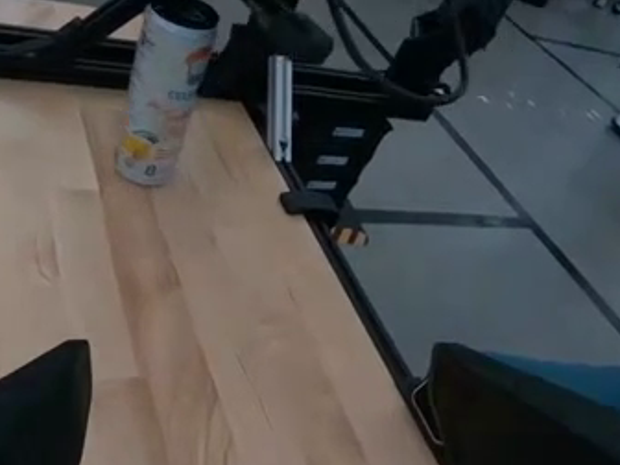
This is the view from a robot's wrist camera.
What is the depth gap between the gripper fingertips and the can, along the approach direction only? (Unit: mm)
383 mm.

Which side of the fingers is the can on, and how far over? (Unit: mm)
47 mm to the left.

